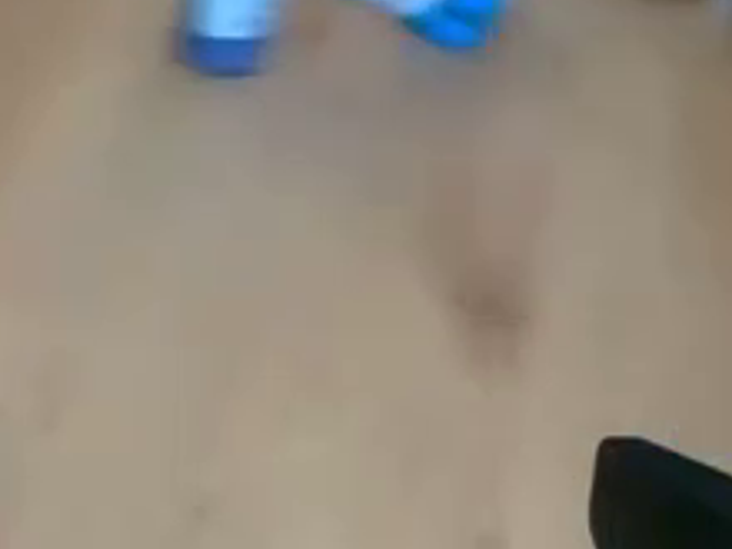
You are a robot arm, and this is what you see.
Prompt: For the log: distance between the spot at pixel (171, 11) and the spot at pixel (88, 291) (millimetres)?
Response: As the crow flies, the spot at pixel (171, 11) to the spot at pixel (88, 291) is 128 millimetres.

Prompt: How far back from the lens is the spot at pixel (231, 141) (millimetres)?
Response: The depth of the spot at pixel (231, 141) is 389 millimetres.

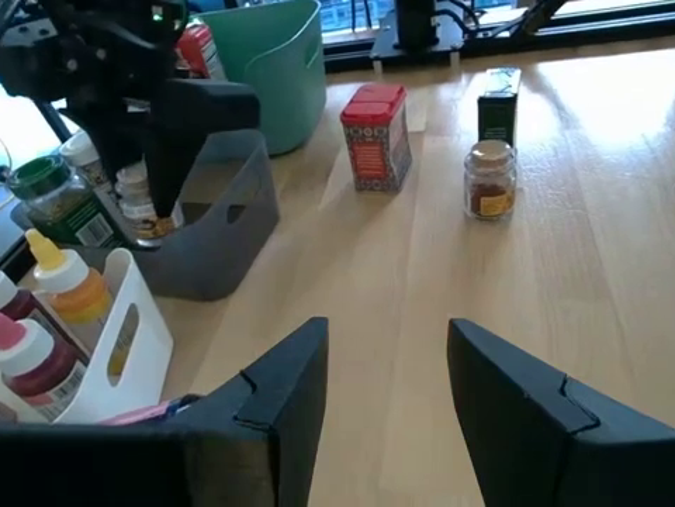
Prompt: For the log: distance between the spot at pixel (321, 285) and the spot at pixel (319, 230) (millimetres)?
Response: As the crow flies, the spot at pixel (321, 285) to the spot at pixel (319, 230) is 69 millimetres.

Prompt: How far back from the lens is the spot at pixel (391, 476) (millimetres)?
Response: The depth of the spot at pixel (391, 476) is 247 millimetres.

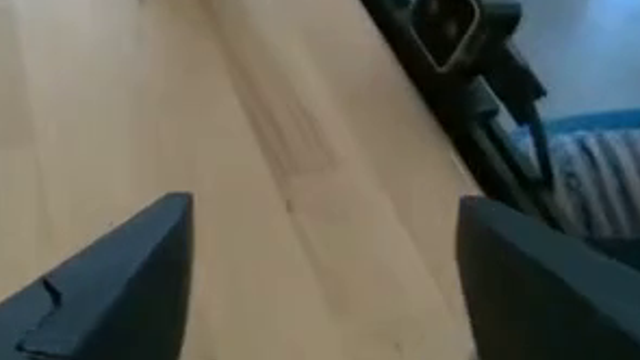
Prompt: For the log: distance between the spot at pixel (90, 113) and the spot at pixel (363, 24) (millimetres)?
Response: As the crow flies, the spot at pixel (90, 113) to the spot at pixel (363, 24) is 162 millimetres.

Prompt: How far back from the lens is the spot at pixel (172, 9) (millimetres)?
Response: The depth of the spot at pixel (172, 9) is 359 millimetres.

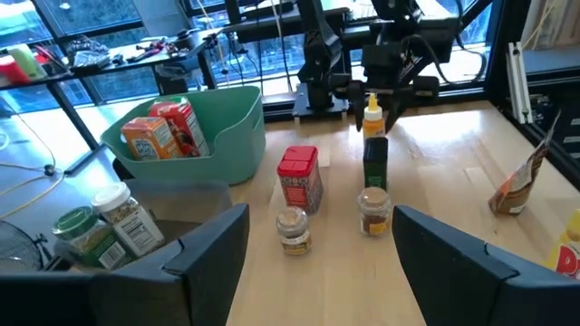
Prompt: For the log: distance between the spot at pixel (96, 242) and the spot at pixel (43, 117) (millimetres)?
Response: As the crow flies, the spot at pixel (96, 242) to the spot at pixel (43, 117) is 4453 millimetres.

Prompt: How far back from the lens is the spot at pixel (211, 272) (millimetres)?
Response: The depth of the spot at pixel (211, 272) is 72 millimetres.

